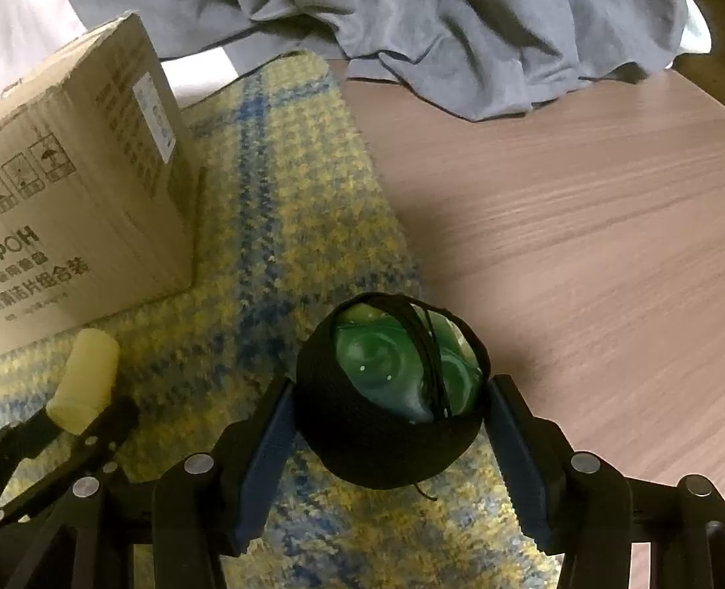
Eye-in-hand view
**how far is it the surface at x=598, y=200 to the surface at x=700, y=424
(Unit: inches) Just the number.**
6.4

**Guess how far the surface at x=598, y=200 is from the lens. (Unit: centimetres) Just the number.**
23.9

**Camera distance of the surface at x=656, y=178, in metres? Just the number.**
0.243

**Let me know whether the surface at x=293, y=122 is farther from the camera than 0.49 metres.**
No.

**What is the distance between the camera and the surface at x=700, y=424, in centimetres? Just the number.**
14.5

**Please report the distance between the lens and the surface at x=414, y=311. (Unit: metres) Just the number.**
0.116

